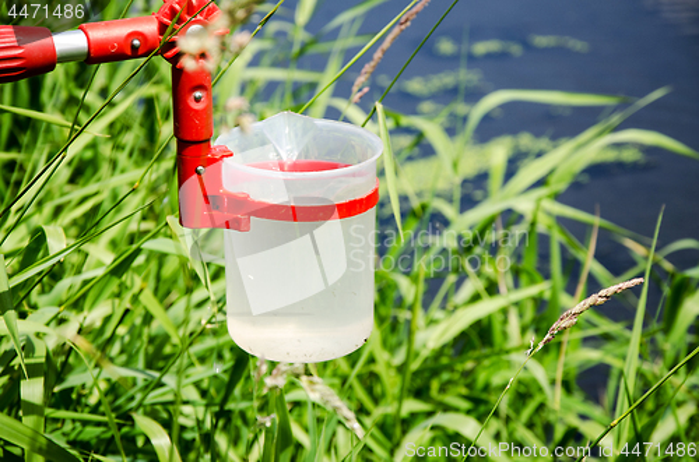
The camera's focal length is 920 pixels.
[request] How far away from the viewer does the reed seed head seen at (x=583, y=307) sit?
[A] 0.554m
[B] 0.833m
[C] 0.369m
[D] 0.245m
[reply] A
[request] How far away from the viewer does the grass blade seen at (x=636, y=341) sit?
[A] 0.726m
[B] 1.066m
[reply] A
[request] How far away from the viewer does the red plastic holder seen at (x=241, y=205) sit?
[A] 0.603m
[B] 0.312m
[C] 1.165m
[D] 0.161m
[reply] A
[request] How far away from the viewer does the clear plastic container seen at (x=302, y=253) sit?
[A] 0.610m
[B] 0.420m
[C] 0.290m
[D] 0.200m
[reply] A
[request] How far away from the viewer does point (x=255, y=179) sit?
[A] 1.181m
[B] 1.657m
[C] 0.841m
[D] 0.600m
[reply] D
